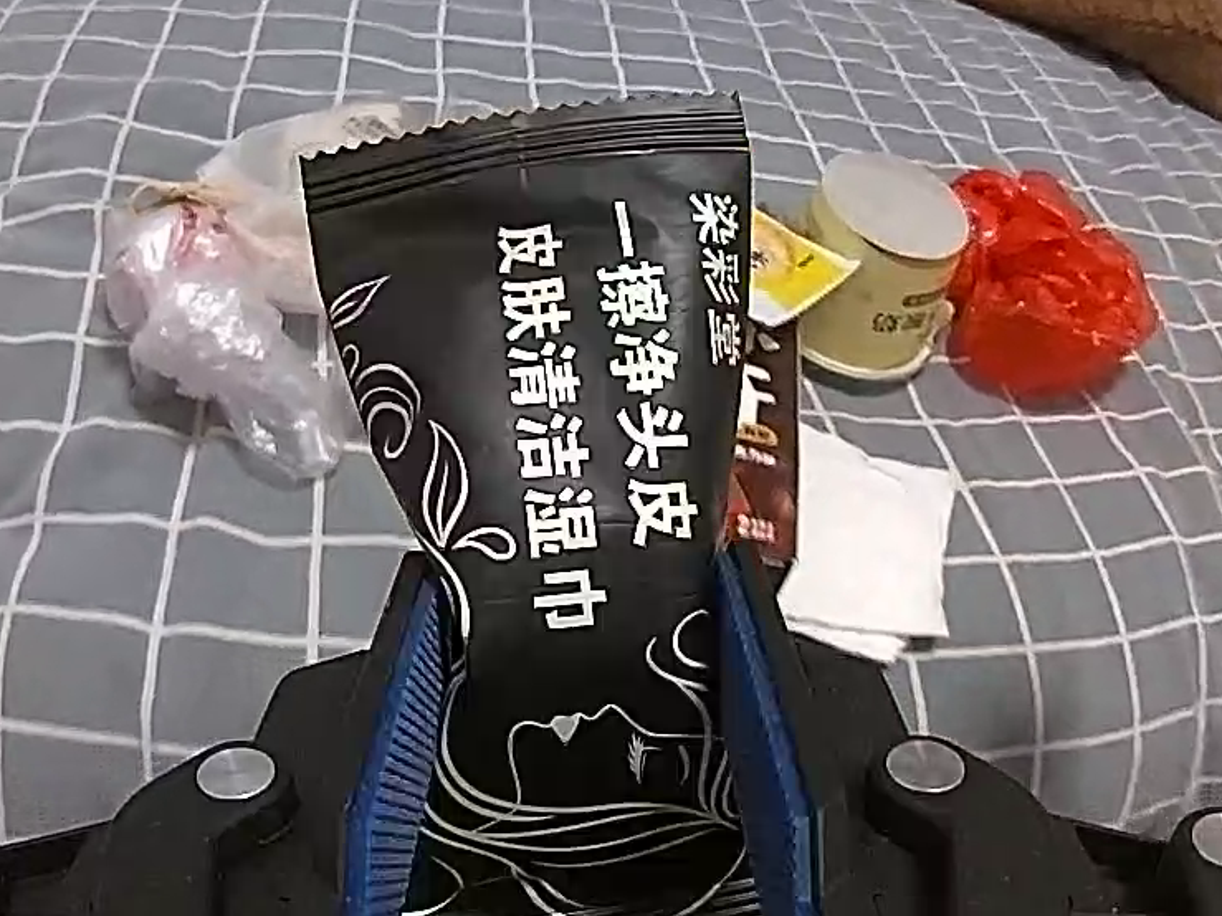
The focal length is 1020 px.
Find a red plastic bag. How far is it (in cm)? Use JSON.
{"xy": [1049, 283], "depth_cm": 41.5}
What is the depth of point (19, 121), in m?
0.425
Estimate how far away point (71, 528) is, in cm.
29.5
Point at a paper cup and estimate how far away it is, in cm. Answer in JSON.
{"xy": [883, 267], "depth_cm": 38.0}
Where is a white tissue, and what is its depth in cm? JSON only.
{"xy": [875, 556], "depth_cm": 34.1}
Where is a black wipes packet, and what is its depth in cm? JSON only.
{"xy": [544, 415], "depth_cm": 11.6}
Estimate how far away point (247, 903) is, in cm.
6.5
